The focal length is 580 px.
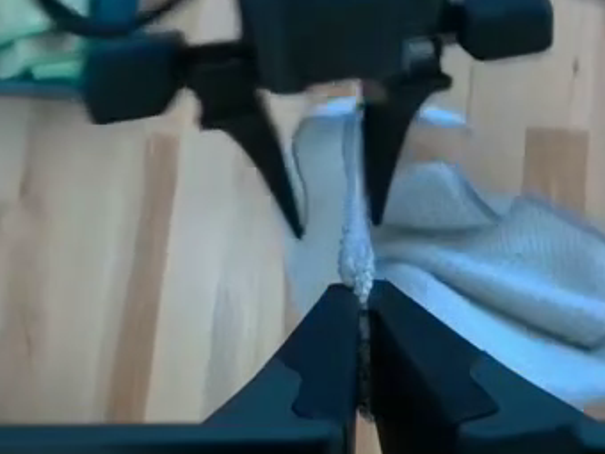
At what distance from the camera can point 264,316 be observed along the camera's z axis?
0.438m

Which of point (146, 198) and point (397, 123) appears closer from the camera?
point (397, 123)

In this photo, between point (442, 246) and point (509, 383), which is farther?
point (442, 246)

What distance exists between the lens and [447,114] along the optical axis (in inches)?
17.13

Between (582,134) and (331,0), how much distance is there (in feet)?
1.032

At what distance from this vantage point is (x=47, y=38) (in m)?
0.398

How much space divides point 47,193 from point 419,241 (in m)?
0.298

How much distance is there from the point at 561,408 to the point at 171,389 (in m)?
0.413

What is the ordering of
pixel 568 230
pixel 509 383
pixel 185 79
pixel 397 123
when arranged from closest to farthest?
pixel 509 383, pixel 185 79, pixel 397 123, pixel 568 230

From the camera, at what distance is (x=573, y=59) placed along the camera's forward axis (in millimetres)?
428

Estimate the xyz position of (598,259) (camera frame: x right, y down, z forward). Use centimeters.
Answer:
(20.7, 2.2, 40.2)

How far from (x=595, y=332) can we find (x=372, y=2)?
0.308 meters

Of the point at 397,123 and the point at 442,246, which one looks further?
the point at 442,246

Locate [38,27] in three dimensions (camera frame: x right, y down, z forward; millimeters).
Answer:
(-184, -139, 394)

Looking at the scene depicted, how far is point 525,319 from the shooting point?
15.60 inches

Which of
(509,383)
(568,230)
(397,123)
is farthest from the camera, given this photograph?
(568,230)

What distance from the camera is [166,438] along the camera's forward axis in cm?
3.5

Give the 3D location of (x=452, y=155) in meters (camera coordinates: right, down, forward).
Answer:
(0.113, -0.054, 0.432)

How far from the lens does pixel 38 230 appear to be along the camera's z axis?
0.464m

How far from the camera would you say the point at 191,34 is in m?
0.465

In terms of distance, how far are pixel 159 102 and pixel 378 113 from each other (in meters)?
0.093

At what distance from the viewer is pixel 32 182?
469 mm

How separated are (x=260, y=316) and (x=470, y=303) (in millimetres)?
153
